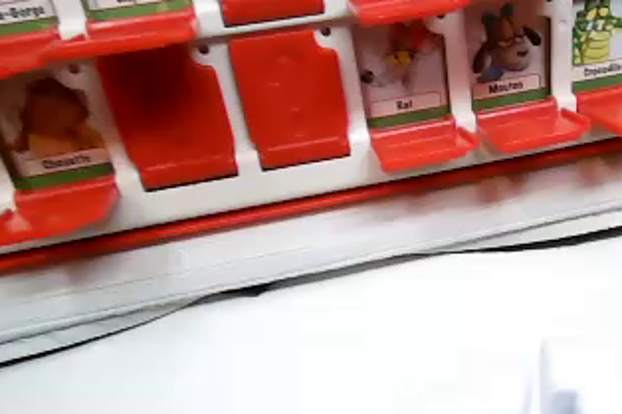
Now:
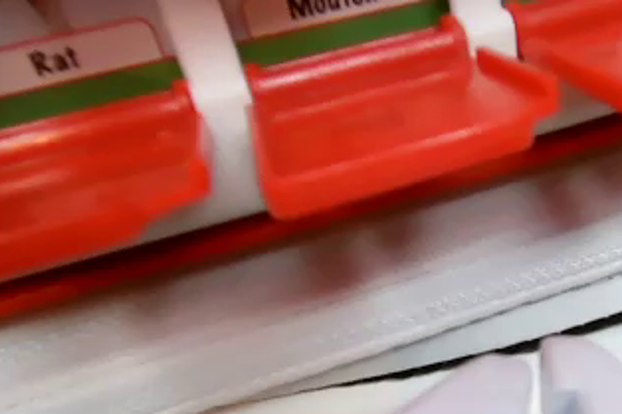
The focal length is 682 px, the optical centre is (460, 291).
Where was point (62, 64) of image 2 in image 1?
[406, 106]
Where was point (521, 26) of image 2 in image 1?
[579, 100]
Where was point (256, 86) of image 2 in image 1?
[477, 117]
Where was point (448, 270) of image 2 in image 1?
[538, 199]
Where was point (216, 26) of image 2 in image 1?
[467, 95]
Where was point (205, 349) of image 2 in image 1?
[436, 222]
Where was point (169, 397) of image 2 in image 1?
[420, 241]
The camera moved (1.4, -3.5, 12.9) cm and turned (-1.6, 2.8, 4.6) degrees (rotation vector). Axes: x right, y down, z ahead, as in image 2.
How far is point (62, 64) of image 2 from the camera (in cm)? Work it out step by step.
In image 1: (406, 106)
Lens distortion: small
Without the rotation = (406, 106) rotated by (1.6, -2.8, -4.6) degrees = (356, 91)
Parallax in x = 356 − 62 = 294 px
Pixels from centre = 356 − 460 = -104 px
Depth = (focal length × move right − pixels from centre × move ahead) / parallax = (682 × 1.4 − (-104) × 12.9) / 294 = (954.8 − (-1341.6)) / 294 = 2296.4 / 294 = 7.8 cm
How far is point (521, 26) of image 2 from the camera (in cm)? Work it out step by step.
In image 1: (579, 100)
Lens distortion: small
Without the rotation = (579, 100) rotated by (1.6, -2.8, -4.6) degrees = (529, 73)
Parallax in y = 73 − 26 = 47 px
Pixels from centre = 73 − 291 = -218 px
Depth = (focal length × move down − pixels from centre × move ahead) / parallax = (682 × (-3.5) − (-218) × 12.9) / 47 = (-2387 − (-2812.2)) / 47 = 425.2 / 47 = 9.0 cm
